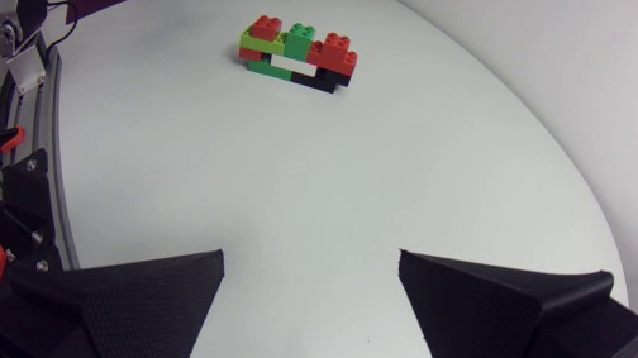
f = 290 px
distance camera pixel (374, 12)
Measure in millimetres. 622 millimetres
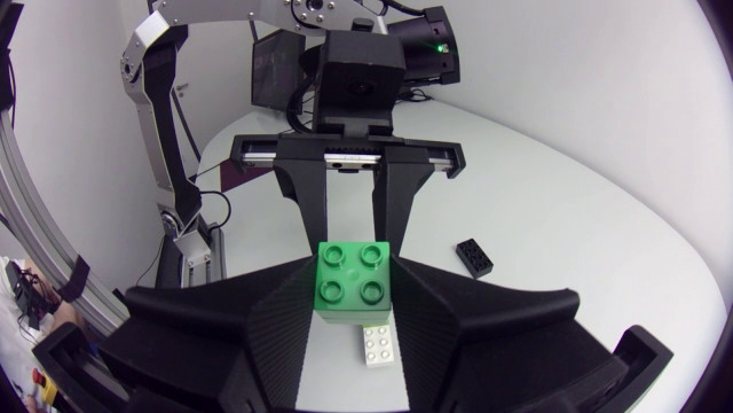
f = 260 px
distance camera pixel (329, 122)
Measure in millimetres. 155 millimetres
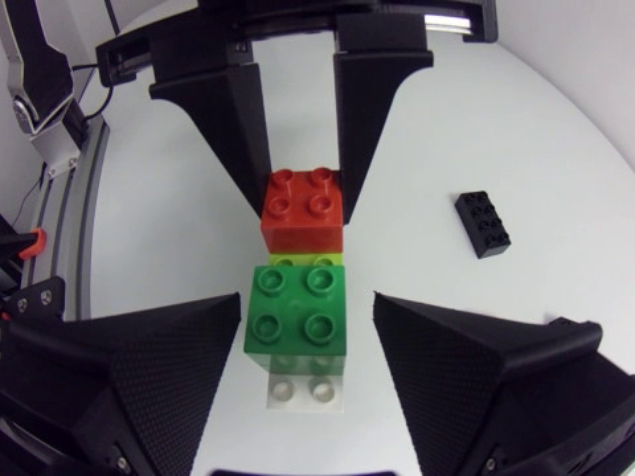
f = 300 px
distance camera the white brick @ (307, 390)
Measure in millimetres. 108 millimetres
